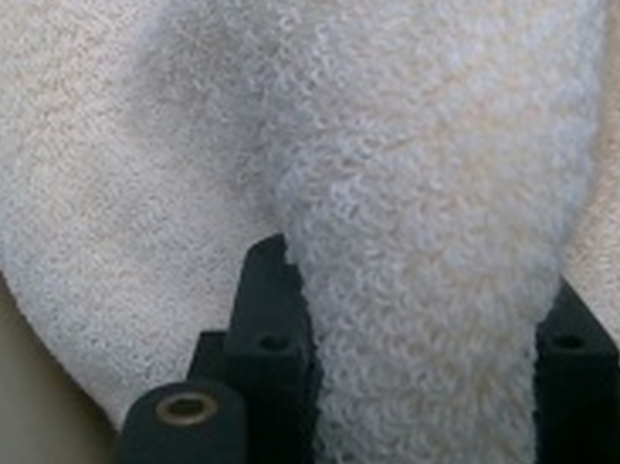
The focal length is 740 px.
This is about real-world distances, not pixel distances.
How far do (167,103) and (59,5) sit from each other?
2.7 centimetres

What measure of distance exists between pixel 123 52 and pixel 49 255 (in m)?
0.036

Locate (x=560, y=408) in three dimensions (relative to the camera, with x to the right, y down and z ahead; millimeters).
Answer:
(26, 18, 75)

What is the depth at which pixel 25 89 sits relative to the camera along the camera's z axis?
0.119m

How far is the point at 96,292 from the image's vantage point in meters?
0.119

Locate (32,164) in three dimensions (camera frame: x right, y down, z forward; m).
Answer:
(-0.045, -0.011, 0.119)

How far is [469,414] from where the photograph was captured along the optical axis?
0.244ft

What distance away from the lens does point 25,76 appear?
12.0 centimetres

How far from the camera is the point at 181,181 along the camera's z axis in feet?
0.380

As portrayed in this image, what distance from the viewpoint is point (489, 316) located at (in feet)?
0.246

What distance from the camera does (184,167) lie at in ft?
0.379

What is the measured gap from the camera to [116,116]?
0.401 ft

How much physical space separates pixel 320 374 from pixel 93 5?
0.080 m
